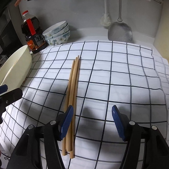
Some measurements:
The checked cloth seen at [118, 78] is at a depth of 7 inches.
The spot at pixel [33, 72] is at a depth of 10 inches.
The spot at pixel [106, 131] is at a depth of 5 inches.
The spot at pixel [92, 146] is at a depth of 4 inches.
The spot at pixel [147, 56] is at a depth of 7 inches.
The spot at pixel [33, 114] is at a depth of 6 inches.
